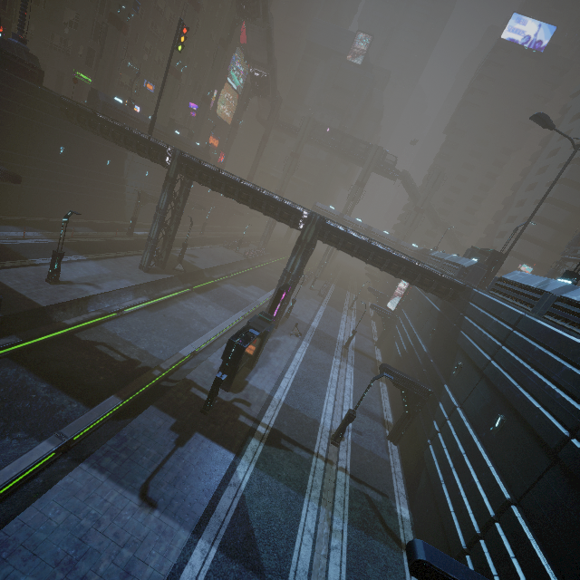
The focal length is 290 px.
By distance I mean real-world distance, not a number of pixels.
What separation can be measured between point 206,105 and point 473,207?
6623 centimetres

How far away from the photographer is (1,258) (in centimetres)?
2095

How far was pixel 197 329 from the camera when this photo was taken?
2552 cm

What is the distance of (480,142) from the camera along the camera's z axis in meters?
70.6

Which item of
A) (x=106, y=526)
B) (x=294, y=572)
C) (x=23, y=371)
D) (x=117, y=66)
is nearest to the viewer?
(x=106, y=526)

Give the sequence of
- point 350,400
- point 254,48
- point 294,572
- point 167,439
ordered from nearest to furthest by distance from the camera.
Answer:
1. point 294,572
2. point 167,439
3. point 350,400
4. point 254,48

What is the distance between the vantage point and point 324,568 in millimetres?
11414

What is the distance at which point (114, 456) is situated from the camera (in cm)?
1194

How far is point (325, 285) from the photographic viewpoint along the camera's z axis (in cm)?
5447

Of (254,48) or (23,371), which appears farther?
(254,48)

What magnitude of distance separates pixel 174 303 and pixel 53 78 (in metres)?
35.7

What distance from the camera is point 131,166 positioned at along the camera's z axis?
1499 inches

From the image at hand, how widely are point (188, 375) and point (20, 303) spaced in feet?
36.4

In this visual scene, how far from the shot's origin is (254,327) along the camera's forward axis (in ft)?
63.6

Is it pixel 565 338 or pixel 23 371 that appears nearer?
pixel 565 338

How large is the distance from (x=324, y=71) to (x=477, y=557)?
3673 inches

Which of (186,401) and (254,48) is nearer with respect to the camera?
(186,401)

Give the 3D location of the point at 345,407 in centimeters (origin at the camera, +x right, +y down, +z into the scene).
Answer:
(428, 900, 2225)

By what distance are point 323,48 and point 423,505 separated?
96648mm

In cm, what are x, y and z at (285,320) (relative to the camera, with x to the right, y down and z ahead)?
(-46, 346, 3306)

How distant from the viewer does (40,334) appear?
16.6m

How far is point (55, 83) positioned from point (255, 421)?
4910 centimetres

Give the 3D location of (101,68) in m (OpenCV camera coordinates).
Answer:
(-21.58, -25.43, 33.28)
